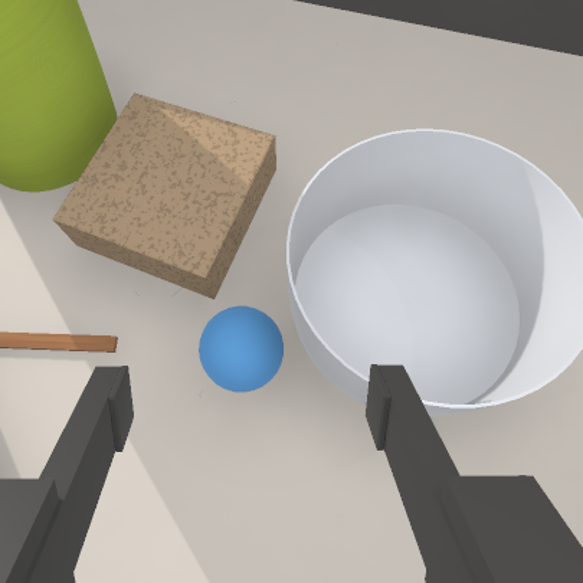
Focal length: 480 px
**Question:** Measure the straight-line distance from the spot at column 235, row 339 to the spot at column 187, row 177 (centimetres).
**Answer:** Around 9.9 centimetres

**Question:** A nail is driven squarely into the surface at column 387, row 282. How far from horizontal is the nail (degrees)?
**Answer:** Around 90 degrees

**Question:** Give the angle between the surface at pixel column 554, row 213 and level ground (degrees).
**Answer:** Around 90 degrees

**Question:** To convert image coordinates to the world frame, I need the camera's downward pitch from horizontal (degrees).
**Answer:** Around 70 degrees

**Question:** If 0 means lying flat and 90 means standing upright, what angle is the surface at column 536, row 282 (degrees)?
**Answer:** Around 86 degrees

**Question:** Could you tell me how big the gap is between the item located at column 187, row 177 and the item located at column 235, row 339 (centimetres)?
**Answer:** Around 1.6 centimetres

